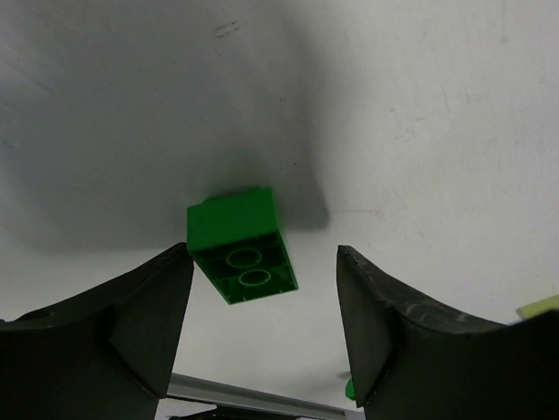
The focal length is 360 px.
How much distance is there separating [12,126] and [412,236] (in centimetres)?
16.8

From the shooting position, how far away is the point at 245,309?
0.22 m

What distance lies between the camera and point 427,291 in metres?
0.24

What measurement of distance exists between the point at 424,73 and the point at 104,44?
8.9cm

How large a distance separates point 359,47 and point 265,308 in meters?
0.16

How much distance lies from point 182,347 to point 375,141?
0.20 m

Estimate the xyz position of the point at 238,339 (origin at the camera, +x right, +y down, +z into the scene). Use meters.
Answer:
(-0.029, 0.092, 0.254)

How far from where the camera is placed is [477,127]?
128mm

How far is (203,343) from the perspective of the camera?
0.25 m

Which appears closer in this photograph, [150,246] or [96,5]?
[96,5]

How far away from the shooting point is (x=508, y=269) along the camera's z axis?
0.769 feet

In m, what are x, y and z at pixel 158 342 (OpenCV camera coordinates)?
(-0.037, 0.041, 0.109)

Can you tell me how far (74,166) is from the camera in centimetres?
11.3

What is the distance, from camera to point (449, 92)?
114 mm

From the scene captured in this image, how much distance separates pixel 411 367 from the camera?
0.07 meters

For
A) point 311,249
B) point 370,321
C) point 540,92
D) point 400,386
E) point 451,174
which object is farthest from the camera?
point 311,249

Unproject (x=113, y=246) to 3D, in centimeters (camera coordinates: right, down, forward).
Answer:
(-7.0, 1.5, 14.9)

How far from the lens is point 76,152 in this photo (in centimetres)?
10.9

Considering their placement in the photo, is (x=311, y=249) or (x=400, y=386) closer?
(x=400, y=386)

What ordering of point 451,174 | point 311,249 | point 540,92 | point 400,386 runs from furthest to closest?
point 311,249 > point 451,174 > point 540,92 > point 400,386

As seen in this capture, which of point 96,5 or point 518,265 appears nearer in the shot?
point 96,5

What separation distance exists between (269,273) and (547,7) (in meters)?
0.12

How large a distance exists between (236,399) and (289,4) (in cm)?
40.1
